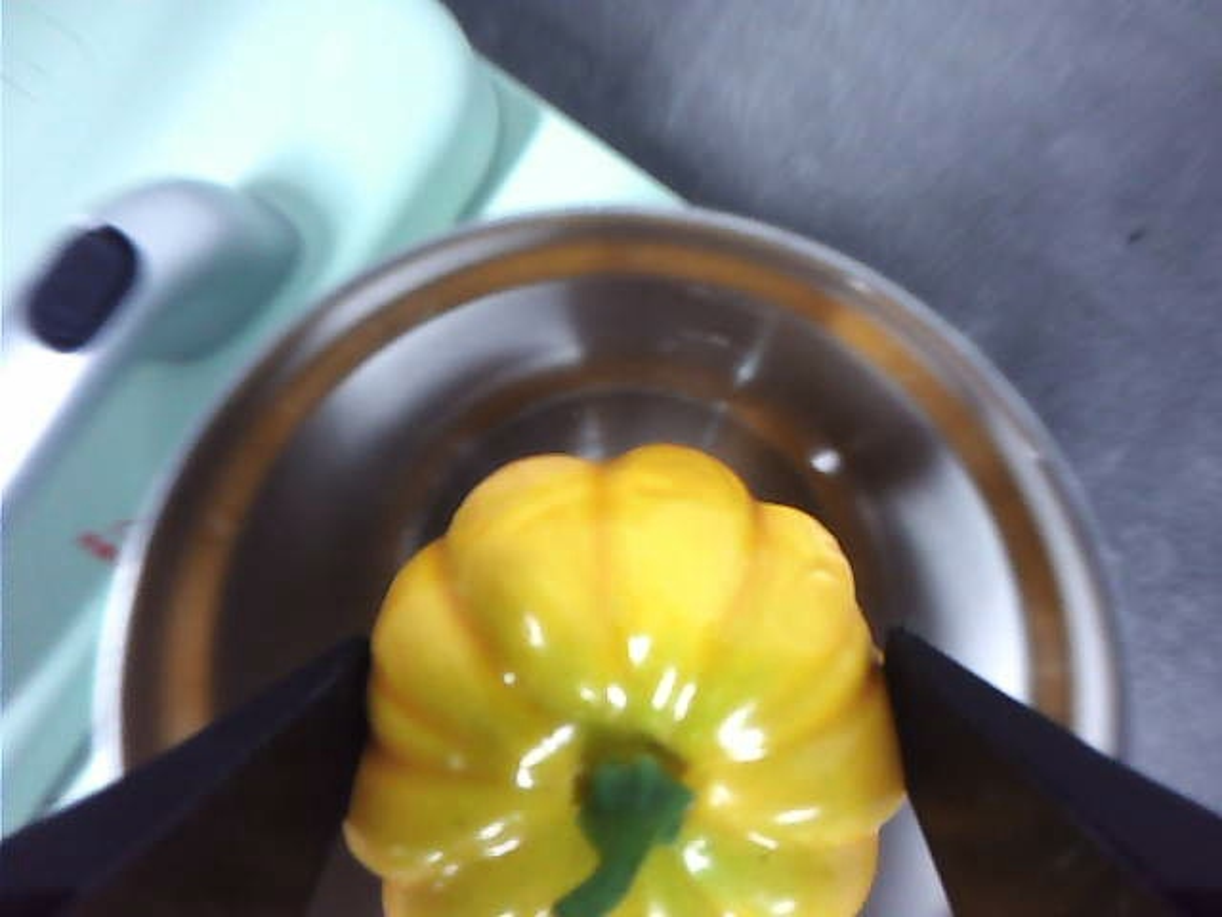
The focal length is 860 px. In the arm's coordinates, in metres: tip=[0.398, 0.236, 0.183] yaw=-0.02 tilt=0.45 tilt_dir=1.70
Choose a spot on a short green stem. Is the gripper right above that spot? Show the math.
Short green stem: pixel (634, 803)
Going straight down, the gripper lands at: (633, 662)
Gap right in the picture ~ 0.002 m
Gap up in the picture ~ -0.009 m
Picture right, in the arm's axes = (cos(yaw), sin(yaw)) = (cos(-0.02), sin(-0.02)) = (1.000, -0.020)
Picture up, in the arm's axes = (-sin(yaw), cos(yaw)) = (0.020, 1.000)
Move = gap right * picture right + gap up * picture up = 0.002 * (1.000, -0.020) + (-0.009) * (0.020, 1.000) = (0.002, -0.009) m
Target = tip + move = (0.398, 0.236) + (0.002, -0.009) = (0.400, 0.227) m
Distance to move = sqrt(0.002**2 + (-0.009)**2) = 0.009 m
Lined up (within 0.02 m)? 0.009 < 0.02, so yes
